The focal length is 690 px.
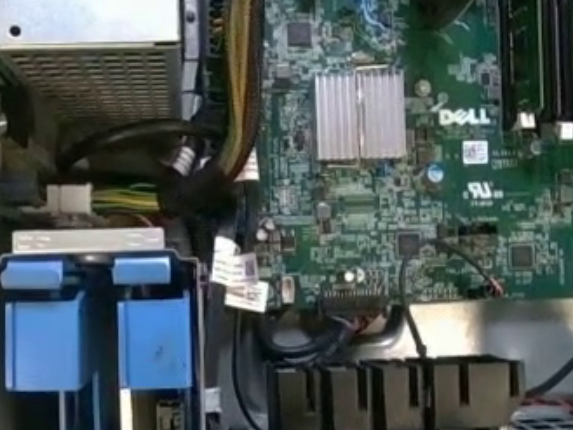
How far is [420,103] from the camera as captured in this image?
362 mm

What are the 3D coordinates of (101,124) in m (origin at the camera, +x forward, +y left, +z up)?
(0.285, 0.077, 0.038)

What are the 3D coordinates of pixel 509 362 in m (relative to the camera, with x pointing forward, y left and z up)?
(0.280, -0.089, -0.060)

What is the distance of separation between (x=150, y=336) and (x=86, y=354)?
0.023 metres

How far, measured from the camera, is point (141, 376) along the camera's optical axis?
7.70 inches

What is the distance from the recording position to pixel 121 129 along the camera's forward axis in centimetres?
25.7

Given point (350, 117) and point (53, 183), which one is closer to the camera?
point (53, 183)

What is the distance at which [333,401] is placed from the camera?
10.50 inches

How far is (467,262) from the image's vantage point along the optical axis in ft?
1.148

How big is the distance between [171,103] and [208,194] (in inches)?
1.52

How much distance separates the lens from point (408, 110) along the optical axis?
0.360 metres

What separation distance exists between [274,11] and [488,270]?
0.170 meters

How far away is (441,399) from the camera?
0.274m

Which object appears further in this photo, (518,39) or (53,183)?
(518,39)

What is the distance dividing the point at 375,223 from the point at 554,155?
3.93 inches

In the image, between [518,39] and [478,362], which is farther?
[518,39]

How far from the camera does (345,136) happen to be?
34.5cm

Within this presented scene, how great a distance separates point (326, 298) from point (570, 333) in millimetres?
137

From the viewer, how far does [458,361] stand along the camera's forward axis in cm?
28.8

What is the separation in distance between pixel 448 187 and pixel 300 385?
145 millimetres

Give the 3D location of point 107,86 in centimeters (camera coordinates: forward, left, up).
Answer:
(23.4, 6.1, 4.4)
